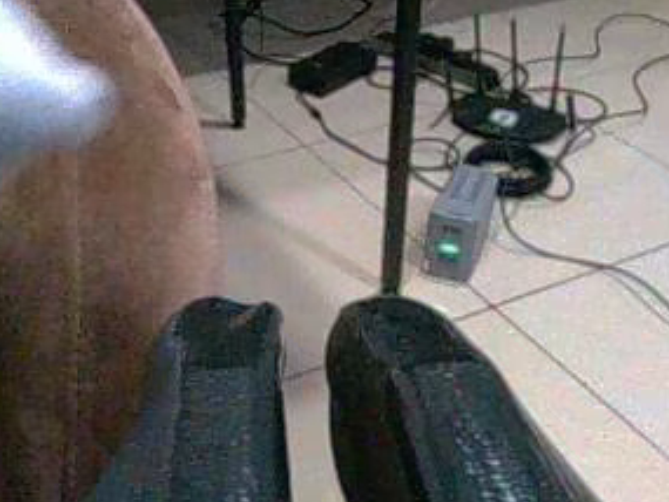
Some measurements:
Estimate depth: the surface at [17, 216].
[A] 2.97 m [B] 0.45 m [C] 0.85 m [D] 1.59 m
B

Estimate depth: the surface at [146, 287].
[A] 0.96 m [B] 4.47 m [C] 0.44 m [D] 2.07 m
C

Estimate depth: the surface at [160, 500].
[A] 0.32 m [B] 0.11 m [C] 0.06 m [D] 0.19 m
C

